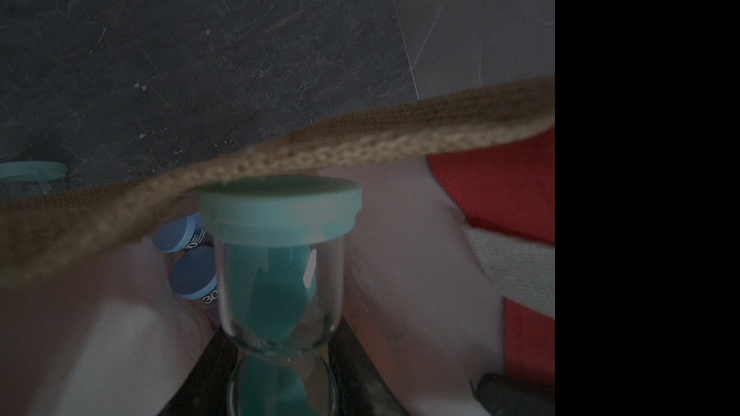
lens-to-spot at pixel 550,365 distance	7.7 cm.
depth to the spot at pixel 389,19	41.2 cm.
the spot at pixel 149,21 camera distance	26.4 cm.
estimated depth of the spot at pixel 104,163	24.9 cm.
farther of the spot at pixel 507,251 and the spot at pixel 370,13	The spot at pixel 370,13.
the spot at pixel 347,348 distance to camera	7.7 cm.
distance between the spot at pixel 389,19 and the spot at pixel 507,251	49.7 cm.
